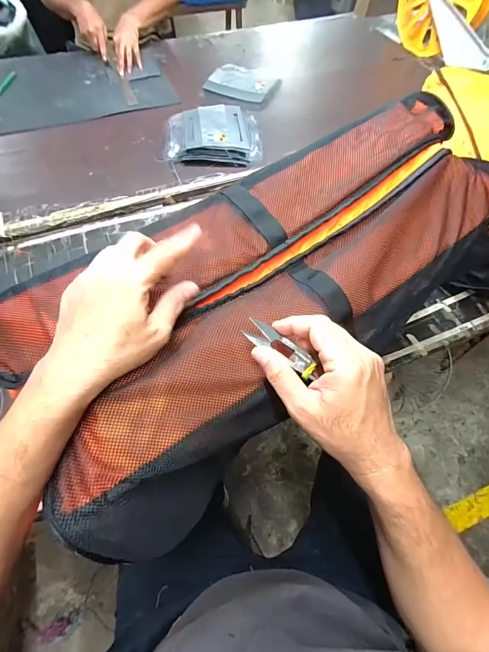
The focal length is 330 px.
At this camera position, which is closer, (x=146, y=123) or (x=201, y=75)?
(x=146, y=123)

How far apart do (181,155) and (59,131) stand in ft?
1.346

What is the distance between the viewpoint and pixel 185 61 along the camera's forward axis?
1.198 meters

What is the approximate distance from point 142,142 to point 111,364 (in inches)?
36.01

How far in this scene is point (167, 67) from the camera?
1171 mm

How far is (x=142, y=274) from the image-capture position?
0.286m

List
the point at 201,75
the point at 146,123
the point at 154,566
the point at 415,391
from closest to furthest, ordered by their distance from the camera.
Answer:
1. the point at 154,566
2. the point at 146,123
3. the point at 201,75
4. the point at 415,391

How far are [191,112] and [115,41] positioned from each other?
458 millimetres

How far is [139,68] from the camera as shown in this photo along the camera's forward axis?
116.3 centimetres

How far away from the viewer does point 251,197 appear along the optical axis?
15.87 inches

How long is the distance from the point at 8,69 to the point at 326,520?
5.598 ft

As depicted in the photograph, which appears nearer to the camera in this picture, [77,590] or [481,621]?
[481,621]

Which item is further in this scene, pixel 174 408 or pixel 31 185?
pixel 31 185

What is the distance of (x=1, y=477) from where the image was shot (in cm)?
23.2

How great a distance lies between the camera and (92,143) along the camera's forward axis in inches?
37.25

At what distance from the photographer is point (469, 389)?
1.385 m

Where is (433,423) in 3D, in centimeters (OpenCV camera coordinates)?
(75.4, 38.8, 130.8)

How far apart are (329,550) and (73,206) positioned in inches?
36.44

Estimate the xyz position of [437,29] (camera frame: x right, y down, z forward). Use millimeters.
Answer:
(731, -1124, 1238)

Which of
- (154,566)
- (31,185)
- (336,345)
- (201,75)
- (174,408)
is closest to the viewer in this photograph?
(336,345)

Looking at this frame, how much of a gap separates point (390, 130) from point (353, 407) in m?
0.399

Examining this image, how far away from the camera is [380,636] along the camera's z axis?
1.205ft

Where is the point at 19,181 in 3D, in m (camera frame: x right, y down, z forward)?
(-0.608, -0.390, 0.882)
